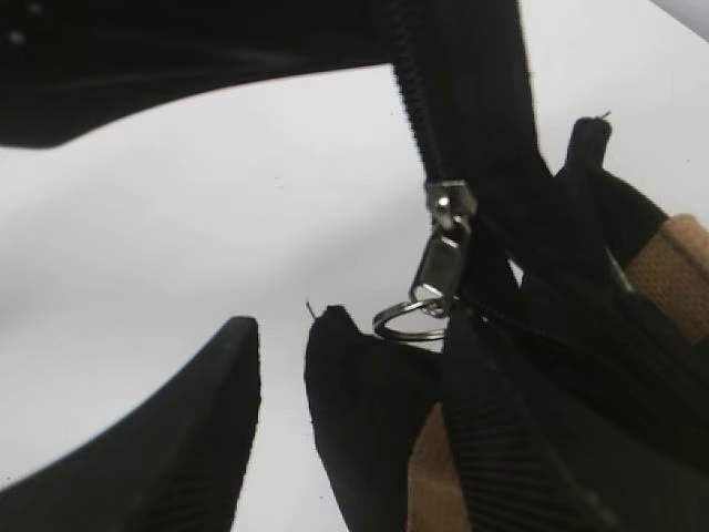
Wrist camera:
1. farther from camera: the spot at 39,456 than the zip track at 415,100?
yes
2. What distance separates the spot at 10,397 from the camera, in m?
0.361
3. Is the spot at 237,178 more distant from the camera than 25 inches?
no
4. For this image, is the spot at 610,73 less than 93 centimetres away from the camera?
yes
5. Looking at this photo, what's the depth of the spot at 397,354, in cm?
14.2
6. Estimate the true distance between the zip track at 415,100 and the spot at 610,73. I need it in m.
0.384
